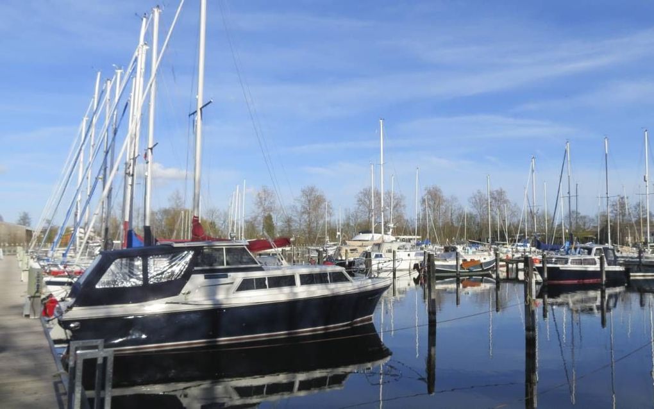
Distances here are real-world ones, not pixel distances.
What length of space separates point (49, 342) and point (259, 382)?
5.25 metres

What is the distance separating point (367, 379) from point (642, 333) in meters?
12.6

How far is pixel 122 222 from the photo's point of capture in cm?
3058

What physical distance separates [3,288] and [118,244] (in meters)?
10.8

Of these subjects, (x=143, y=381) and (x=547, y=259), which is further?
(x=547, y=259)

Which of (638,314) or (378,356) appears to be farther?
(638,314)

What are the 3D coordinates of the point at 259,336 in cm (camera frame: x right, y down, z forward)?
(-205, 402, 1806)

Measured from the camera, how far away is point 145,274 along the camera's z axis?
1652 cm

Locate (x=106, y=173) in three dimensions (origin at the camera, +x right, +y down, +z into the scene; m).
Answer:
(-12.11, -1.70, 32.41)

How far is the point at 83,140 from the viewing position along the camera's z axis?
125 ft

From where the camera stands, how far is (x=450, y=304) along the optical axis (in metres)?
30.7

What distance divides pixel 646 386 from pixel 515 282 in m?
31.4

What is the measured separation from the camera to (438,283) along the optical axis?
146 feet

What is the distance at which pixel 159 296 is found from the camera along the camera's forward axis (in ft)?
54.1

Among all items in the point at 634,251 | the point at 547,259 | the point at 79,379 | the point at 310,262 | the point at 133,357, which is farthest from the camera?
the point at 634,251

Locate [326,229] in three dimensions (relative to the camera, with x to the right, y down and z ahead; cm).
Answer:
(-12, 324, 7575)

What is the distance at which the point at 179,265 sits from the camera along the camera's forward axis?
56.0 feet

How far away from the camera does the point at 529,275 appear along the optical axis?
18.3m

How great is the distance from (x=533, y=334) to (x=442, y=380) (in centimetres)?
365

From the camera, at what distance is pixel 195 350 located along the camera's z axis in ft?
56.2

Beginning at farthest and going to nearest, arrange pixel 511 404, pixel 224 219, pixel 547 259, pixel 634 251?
1. pixel 224 219
2. pixel 634 251
3. pixel 547 259
4. pixel 511 404

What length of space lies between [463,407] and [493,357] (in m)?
5.41

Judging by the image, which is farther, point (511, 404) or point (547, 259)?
point (547, 259)
